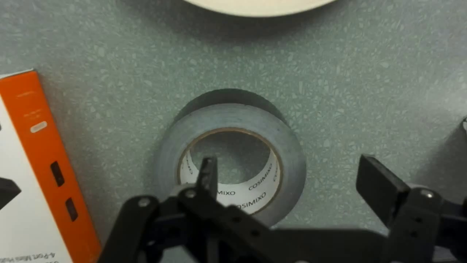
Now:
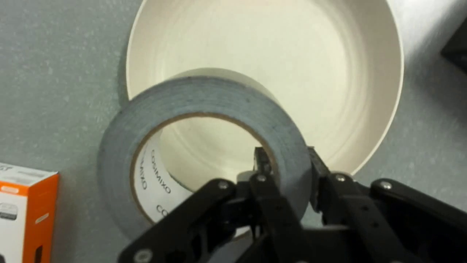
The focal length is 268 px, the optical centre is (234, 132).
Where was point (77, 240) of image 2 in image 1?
[96, 146]
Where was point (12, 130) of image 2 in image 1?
out of view
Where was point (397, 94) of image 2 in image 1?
out of view
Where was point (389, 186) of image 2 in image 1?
on the gripper
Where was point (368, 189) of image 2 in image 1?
on the gripper
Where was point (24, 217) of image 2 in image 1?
[11, 124]
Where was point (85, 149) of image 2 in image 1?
[51, 22]
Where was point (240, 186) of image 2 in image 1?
on the gripper
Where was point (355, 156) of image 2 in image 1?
out of view
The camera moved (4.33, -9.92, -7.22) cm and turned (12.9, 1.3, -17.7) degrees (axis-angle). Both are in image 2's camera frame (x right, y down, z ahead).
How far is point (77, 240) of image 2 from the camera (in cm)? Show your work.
Same point in image 1: (96, 146)
Lens distortion: small
With the camera's turn undone = (96, 146) rotated by (-12.9, -1.3, 17.7) degrees = (78, 162)
Shift in y = 162 - 240 = -78 px
Pixels from centre = 162 - 132 = 30 px
Depth = (focal length * move down - pixels from centre * move ahead) / shift = (268 * (-9.92) - 30 * (-7.22)) / (-78) = (-2658.56 - (-216.6)) / (-78) = -2441.96 / (-78) = 31.3 cm
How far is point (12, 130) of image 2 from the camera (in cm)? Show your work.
Same point in image 1: out of view, so can't triangulate
Depth: about 30.8 cm
